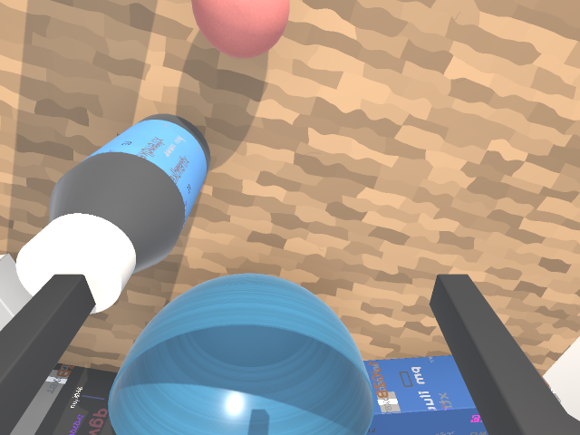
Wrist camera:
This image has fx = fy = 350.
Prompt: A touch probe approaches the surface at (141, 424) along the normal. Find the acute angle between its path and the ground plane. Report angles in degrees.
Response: approximately 4°

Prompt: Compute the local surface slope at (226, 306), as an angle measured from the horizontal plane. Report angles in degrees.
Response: approximately 86°

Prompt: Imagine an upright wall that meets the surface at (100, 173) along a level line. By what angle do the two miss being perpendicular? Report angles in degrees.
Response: approximately 64°

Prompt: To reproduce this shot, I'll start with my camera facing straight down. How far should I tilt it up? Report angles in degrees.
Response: approximately 28°

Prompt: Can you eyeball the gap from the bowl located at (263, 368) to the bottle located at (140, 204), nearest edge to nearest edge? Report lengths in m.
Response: approximately 0.041 metres

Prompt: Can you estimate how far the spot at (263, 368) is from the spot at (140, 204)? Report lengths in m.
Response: approximately 0.215 metres

